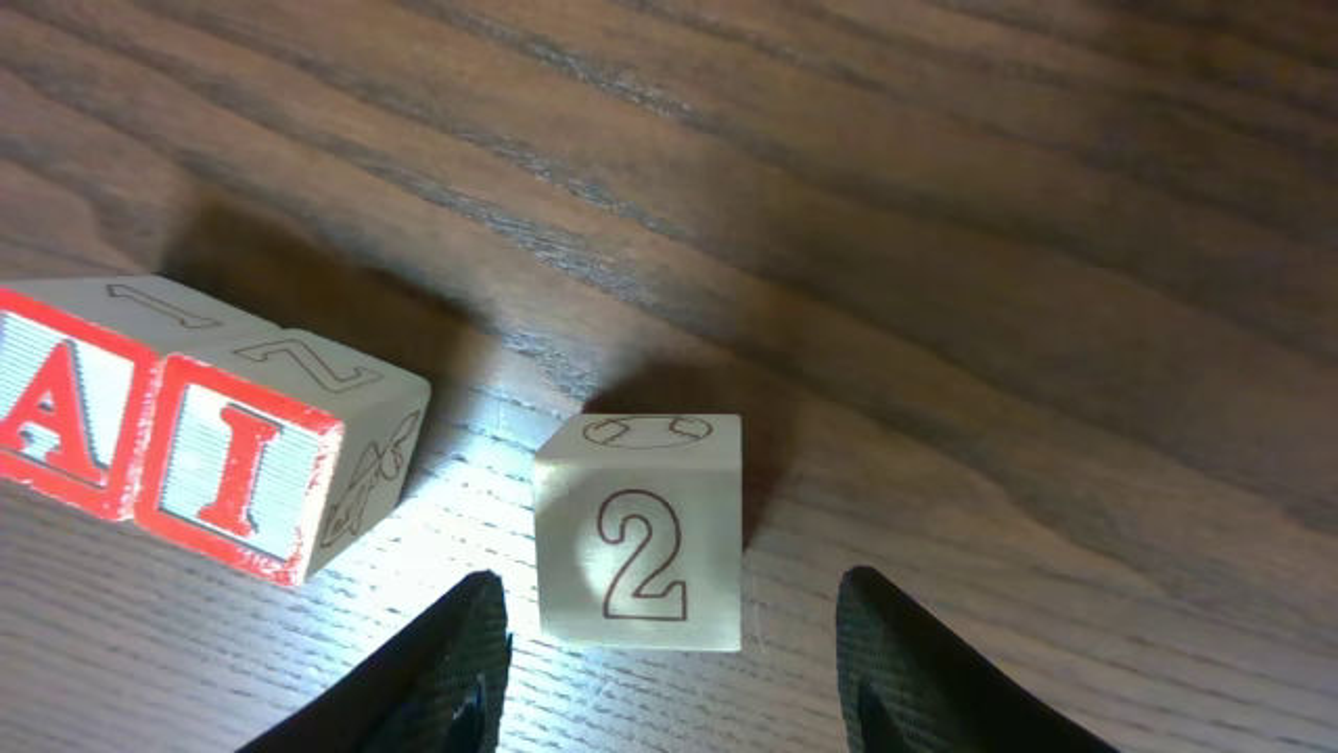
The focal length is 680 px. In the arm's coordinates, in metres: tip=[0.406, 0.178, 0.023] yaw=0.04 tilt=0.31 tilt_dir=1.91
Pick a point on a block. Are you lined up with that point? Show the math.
Block: at (638, 473)
Spot straight below the gripper: (663, 608)
Gap right in the picture ≈ -0.004 m
Gap up in the picture ≈ 0.020 m
Picture right, in the arm's axes = (cos(yaw), sin(yaw)) = (cos(0.04), sin(0.04)) = (0.999, 0.040)
Picture up, in the arm's axes = (-sin(yaw), cos(yaw)) = (-0.040, 0.999)
Move = gap right × picture right + gap up × picture up = -0.004 × (0.999, 0.040) + 0.020 × (-0.040, 0.999) = (-0.005, 0.020) m
New position = tip + move = (0.406, 0.178) + (-0.005, 0.020) = (0.401, 0.198) m
Distance to move = √((-0.005)² + 0.020²) = 0.021 m
Lined up (within 0.02 m)? 0.021 ≥ 0.02, so no
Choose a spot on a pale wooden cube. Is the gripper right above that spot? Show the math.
Pale wooden cube: at (289, 415)
Spot straight below the gripper: (663, 608)
Gap right in the picture ≈ -0.056 m
Gap up in the picture ≈ 0.028 m
Picture right, in the arm's axes = (cos(yaw), sin(yaw)) = (cos(0.04), sin(0.04)) = (0.999, 0.040)
Picture up, in the arm's axes = (-sin(yaw), cos(yaw)) = (-0.040, 0.999)
Move = gap right × picture right + gap up × picture up = -0.056 × (0.999, 0.040) + 0.028 × (-0.040, 0.999) = (-0.057, 0.026) m
New position = tip + move = (0.406, 0.178) + (-0.057, 0.026) = (0.349, 0.204) m
Distance to move = √((-0.057)² + 0.026²) = 0.063 m
Lined up (within 0.02 m)? 0.063 ≥ 0.02, so no
